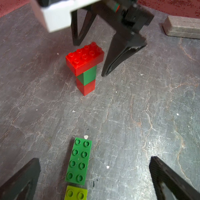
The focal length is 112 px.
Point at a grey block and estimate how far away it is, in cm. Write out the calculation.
Pixel: (188, 27)
Edges: (188, 37), (190, 17)
Apparent size = √((190 - 188)² + (37 - 17)²) = 20 px
True size ≈ 7.0 cm
Depth = focal length · true size / apparent size = 112 · 7.0 / 20 = 39.2 cm
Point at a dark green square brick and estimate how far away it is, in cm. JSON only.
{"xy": [88, 74], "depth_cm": 21.9}
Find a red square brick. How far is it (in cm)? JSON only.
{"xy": [86, 87], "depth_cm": 24.9}
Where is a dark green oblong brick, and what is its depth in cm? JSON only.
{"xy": [78, 161], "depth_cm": 18.7}
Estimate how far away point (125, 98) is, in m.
0.27
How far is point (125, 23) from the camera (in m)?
0.13
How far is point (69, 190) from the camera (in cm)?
16.5
